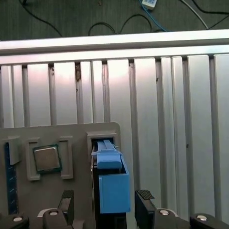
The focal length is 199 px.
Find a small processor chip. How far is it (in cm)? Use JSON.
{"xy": [47, 158], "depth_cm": 27.5}
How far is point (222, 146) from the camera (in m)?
0.294
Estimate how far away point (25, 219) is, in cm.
10.4
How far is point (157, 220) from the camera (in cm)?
10.1
